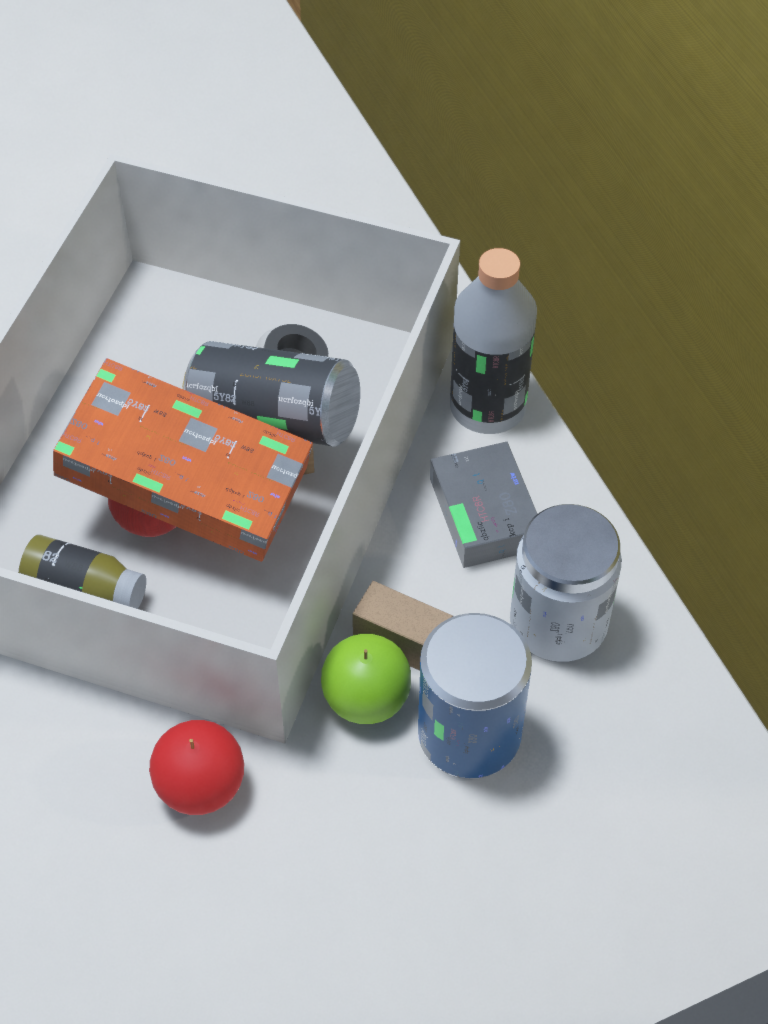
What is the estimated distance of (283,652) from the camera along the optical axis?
3.589 ft

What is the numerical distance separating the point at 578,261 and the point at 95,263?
72.1cm

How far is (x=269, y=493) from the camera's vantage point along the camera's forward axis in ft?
3.929

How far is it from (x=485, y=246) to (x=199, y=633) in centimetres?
119.6

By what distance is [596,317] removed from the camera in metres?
1.920

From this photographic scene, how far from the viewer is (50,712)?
3.911ft

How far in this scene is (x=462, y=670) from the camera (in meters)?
1.086

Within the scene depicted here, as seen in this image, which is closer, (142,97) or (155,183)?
(155,183)

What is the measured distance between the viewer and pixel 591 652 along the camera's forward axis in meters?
1.212

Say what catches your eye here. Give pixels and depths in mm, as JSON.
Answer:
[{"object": "bottle", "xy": [82, 570], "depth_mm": 1209}]

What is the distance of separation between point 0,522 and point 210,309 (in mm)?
267

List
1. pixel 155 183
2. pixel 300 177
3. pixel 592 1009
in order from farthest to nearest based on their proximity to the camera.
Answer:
pixel 300 177 > pixel 155 183 > pixel 592 1009

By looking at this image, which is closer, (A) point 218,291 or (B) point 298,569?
(B) point 298,569

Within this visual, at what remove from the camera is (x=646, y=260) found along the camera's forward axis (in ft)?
5.727

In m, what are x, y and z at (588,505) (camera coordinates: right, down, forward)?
(0.161, -0.005, 1.296)

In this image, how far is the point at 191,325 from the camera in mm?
1400

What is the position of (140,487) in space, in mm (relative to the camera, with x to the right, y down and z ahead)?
(-175, -18, 1183)

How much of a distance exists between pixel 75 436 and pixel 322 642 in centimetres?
23.3
